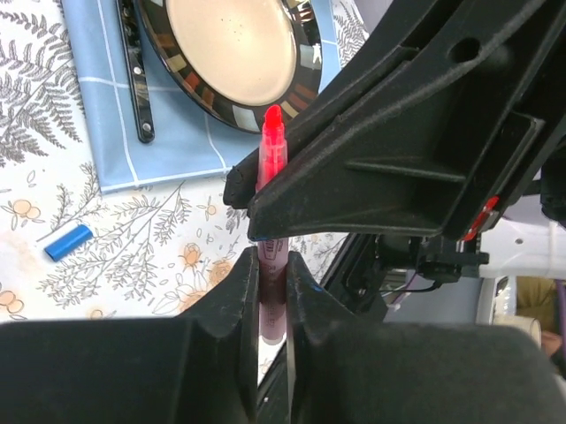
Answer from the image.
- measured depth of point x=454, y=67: 0.097 meters
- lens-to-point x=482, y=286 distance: 0.803 meters
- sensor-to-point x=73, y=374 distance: 0.031 meters
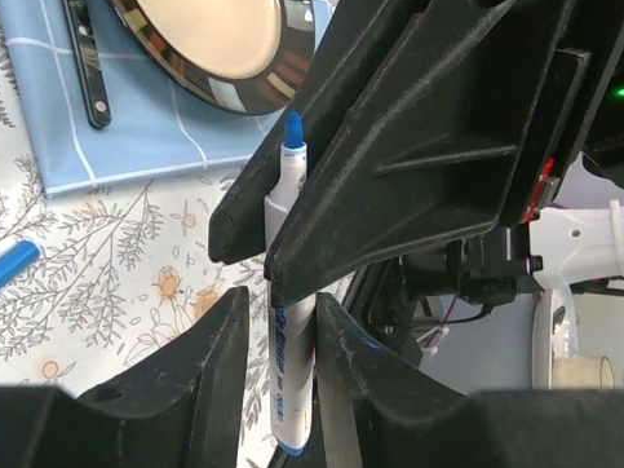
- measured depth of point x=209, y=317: 0.114 meters
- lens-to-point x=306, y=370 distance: 0.136 meters
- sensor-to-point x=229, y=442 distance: 0.088 meters
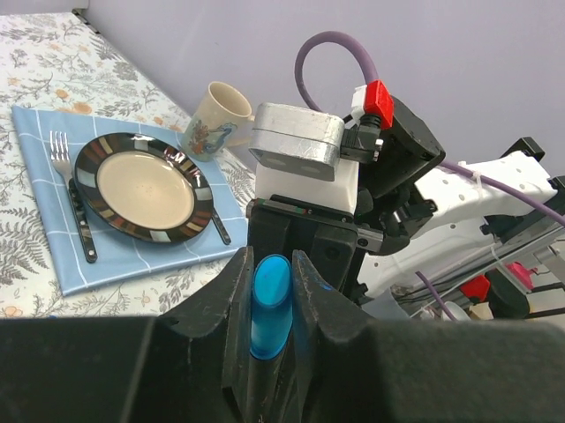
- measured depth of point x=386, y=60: 0.636 meters
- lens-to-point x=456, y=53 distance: 0.592 meters
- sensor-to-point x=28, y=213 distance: 0.442 meters
